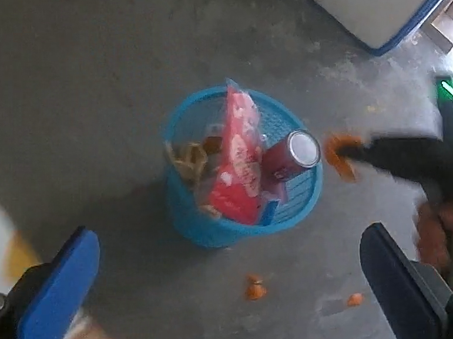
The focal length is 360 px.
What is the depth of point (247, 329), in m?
0.597
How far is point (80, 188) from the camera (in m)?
0.641
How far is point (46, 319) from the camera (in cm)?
7.2
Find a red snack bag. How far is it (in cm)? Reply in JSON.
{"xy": [234, 196], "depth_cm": 47.9}
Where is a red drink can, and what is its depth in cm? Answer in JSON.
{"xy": [295, 153], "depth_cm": 53.5}
